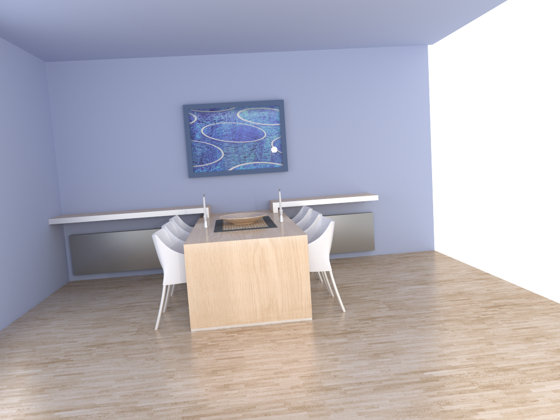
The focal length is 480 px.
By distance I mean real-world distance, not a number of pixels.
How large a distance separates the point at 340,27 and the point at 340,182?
77.9 inches

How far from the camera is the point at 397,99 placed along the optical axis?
20.7ft

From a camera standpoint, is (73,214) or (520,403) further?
(73,214)

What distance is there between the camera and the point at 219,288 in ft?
12.9

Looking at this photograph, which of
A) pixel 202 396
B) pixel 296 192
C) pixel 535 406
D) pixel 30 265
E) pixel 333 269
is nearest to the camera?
pixel 535 406

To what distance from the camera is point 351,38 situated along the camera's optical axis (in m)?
5.66

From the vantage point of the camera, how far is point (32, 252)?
5.07 metres

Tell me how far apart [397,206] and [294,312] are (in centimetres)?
295

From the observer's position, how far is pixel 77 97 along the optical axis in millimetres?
5912

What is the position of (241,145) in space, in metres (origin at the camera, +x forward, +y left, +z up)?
(6.09, 0.48, 0.81)

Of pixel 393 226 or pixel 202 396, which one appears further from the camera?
pixel 393 226

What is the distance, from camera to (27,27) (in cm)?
445

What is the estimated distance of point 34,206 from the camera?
5.20 meters

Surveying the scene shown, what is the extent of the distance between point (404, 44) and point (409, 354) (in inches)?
169

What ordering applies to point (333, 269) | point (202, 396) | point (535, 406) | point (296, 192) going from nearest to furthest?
point (535, 406)
point (202, 396)
point (333, 269)
point (296, 192)

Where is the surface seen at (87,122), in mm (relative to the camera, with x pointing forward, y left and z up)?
(5952, 2359, 1077)

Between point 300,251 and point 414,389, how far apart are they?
153 cm

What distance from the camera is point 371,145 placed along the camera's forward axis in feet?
20.8

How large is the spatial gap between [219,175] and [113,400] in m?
3.61

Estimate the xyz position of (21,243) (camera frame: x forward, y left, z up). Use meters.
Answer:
(4.82, 2.57, -0.33)

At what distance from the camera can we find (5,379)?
128 inches

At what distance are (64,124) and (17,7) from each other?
217 cm

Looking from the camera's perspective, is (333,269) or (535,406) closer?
(535,406)
